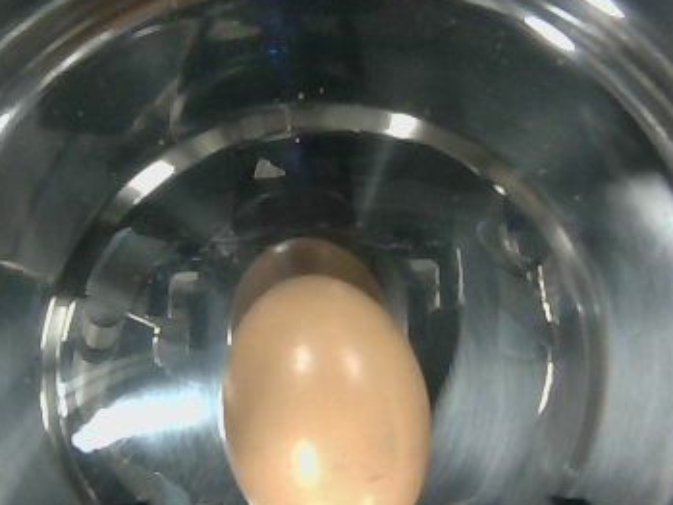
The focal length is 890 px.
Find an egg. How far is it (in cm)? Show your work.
Location: (323, 380)
Edges: (222, 416), (429, 416)
Size in the image = 429 - 222 = 207 px
Actual size ≈ 3.9 cm
Distance = focal length * actual size / size in the image = 890 * 3.9 / 207 = 16.8 cm
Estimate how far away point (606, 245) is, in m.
0.199
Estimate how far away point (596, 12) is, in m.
0.156
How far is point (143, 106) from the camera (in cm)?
18.1
